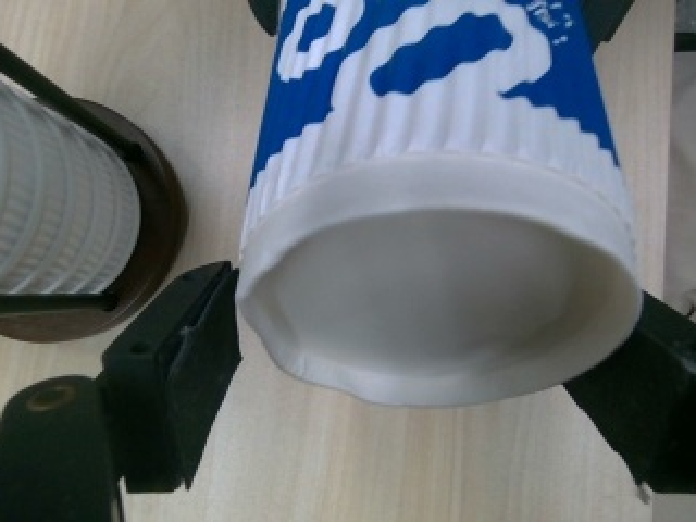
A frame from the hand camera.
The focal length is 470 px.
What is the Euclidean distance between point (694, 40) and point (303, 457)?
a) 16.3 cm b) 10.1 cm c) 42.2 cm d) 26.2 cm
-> c)
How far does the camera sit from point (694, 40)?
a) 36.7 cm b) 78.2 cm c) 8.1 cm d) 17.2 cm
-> a)
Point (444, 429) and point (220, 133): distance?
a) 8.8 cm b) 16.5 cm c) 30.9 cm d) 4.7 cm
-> b)
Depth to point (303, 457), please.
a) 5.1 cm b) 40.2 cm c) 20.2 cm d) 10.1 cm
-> c)
